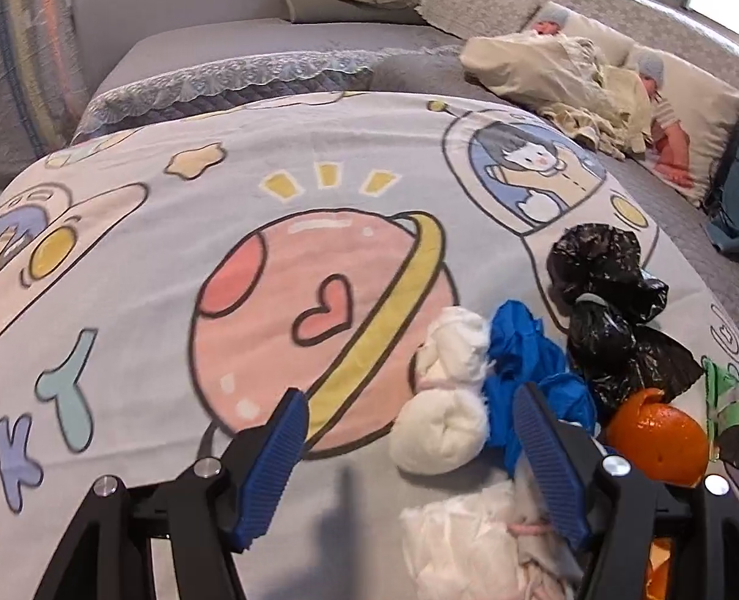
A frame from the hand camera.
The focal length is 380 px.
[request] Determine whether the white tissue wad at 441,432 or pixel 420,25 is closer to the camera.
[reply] The white tissue wad at 441,432 is closest.
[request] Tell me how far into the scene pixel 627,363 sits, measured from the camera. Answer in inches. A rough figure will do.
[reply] Depth: 6 inches.
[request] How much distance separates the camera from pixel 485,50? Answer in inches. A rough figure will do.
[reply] It's roughly 31 inches from the lens.
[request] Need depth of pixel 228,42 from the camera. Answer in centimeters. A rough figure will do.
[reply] I'd say 109 centimeters.
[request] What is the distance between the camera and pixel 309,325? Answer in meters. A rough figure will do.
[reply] It's 0.19 meters away.
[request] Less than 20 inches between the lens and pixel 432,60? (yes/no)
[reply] No.
